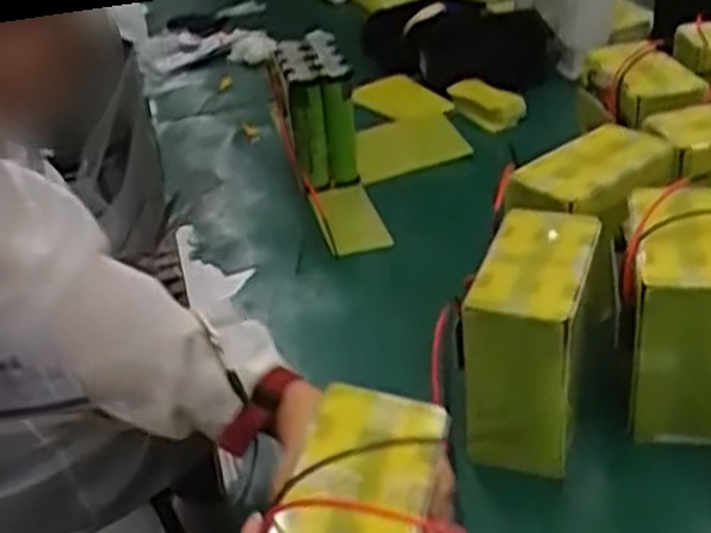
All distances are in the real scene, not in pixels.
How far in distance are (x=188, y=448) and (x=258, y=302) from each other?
0.612 ft

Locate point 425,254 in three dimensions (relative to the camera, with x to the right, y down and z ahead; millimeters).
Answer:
(79, -13, 1033)

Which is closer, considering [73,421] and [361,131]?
[73,421]

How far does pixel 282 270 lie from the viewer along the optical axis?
3.091ft

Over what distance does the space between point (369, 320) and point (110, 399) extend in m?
0.431

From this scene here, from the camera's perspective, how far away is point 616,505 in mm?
714

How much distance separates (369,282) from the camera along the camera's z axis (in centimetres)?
98.3

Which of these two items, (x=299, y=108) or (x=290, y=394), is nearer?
(x=290, y=394)

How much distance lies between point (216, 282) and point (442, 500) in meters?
0.454

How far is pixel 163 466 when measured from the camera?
995 mm

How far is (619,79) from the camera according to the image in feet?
3.065

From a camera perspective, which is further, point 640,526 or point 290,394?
point 640,526

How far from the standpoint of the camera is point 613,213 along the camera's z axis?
74.6cm

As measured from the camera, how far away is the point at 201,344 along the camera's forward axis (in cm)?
60.4

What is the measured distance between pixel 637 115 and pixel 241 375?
510 millimetres

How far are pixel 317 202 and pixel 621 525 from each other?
0.464 metres

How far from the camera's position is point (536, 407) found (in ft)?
2.095

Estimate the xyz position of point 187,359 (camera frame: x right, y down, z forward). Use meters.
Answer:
(-0.110, 0.061, 0.597)

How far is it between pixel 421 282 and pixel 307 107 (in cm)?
24.2

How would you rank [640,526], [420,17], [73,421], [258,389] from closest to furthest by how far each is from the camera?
[258,389] → [640,526] → [73,421] → [420,17]

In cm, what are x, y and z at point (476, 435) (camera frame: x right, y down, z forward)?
(8.8, 12.4, 67.6)

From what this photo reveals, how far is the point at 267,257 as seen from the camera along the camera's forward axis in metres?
0.981

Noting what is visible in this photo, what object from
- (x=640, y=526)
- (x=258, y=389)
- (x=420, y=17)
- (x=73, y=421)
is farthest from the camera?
(x=420, y=17)
